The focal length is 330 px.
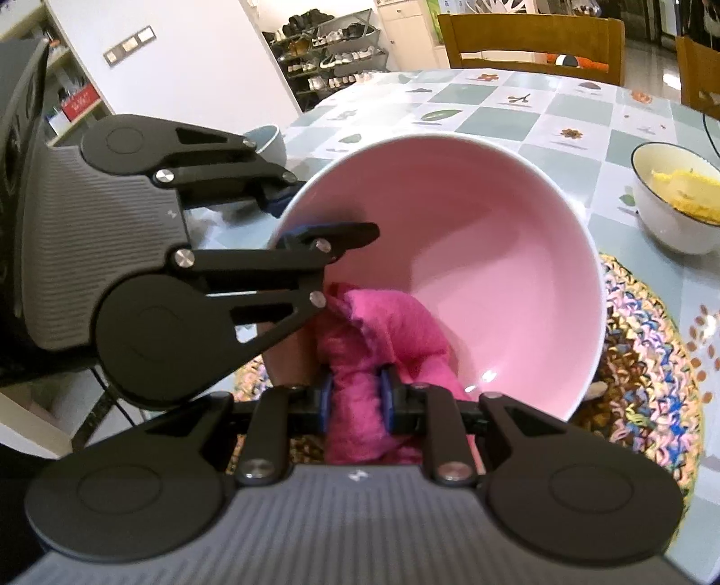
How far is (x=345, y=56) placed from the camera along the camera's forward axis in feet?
7.86

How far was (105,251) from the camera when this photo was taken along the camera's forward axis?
3.40 inches

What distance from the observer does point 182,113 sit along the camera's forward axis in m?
1.31

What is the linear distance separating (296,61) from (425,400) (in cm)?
360.2

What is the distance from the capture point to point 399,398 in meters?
0.10

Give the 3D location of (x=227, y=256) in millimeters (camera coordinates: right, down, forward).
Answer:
(-46, -13, 114)

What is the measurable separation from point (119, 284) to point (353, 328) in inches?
3.62

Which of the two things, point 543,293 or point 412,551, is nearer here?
point 412,551

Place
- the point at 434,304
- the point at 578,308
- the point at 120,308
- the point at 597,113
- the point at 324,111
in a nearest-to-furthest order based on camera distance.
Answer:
the point at 120,308 < the point at 578,308 < the point at 434,304 < the point at 597,113 < the point at 324,111

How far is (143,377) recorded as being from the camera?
80 millimetres

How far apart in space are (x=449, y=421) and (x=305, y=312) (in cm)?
6.8

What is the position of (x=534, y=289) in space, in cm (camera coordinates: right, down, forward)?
(8.5, -0.1, 14.1)

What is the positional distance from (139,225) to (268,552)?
0.355 ft

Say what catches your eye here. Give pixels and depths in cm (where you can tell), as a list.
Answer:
- multicoloured braided mat [643, 351]
- bunched magenta cloth [383, 324]: 13.4 cm

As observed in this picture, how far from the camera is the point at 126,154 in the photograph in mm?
105

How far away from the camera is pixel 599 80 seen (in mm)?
419

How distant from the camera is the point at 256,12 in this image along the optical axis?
7.928 ft

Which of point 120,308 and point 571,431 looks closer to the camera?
point 571,431
